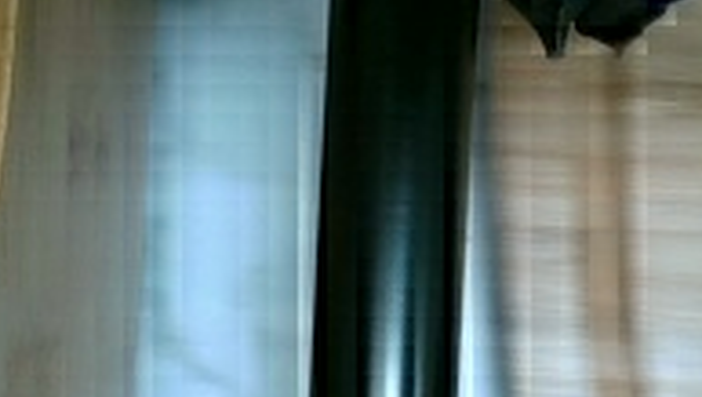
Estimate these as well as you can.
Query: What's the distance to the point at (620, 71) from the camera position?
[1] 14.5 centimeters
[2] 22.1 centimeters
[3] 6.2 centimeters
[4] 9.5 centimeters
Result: 2
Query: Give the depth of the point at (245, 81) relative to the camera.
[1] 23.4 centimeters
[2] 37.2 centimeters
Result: 1
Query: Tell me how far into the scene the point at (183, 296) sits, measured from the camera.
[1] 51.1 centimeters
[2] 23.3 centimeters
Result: 2
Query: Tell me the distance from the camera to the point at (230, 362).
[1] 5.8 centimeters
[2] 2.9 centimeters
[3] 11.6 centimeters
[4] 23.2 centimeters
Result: 4
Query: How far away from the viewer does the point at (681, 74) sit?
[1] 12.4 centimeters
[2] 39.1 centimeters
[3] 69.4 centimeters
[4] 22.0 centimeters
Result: 4
